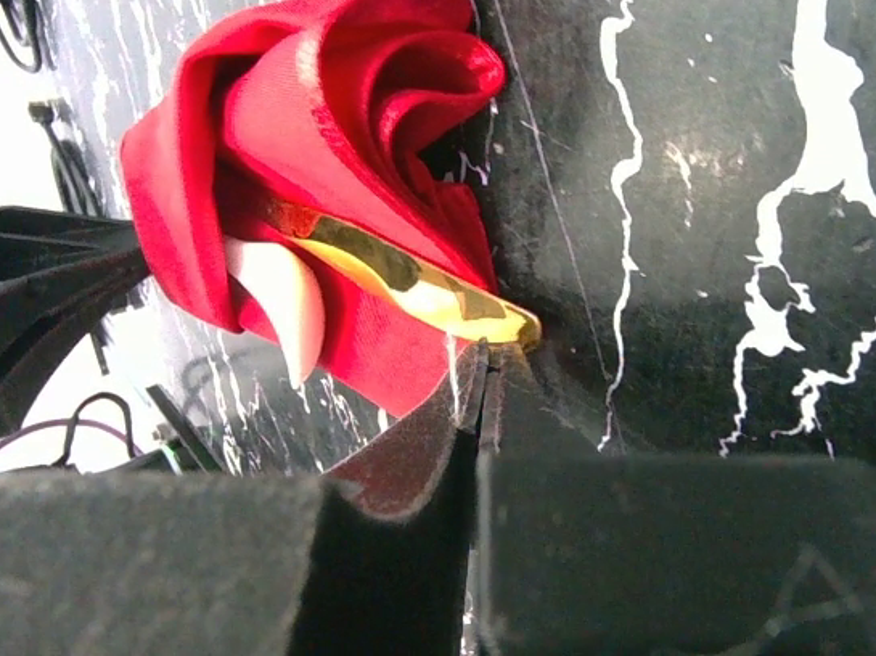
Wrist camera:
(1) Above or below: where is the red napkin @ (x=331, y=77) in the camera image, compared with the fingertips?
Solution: above
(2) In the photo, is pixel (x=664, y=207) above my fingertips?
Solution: yep
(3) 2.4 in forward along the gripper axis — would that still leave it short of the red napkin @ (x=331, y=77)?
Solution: nope
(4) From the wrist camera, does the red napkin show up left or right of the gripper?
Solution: left
